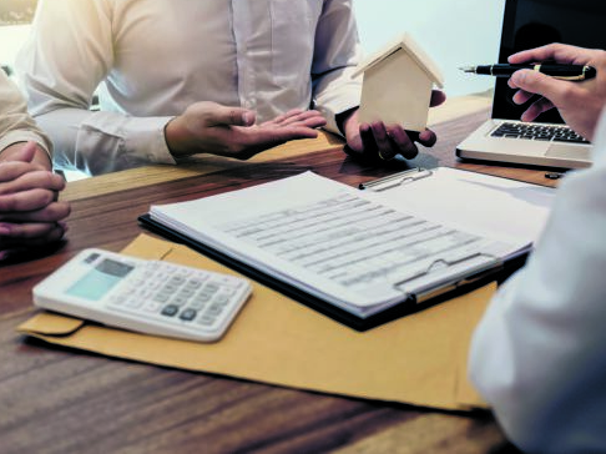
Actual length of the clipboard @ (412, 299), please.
291 millimetres.
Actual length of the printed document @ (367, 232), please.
310 millimetres.
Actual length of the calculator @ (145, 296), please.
148 millimetres.
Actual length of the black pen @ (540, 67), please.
132 millimetres.
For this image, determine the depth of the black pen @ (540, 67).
899 millimetres.
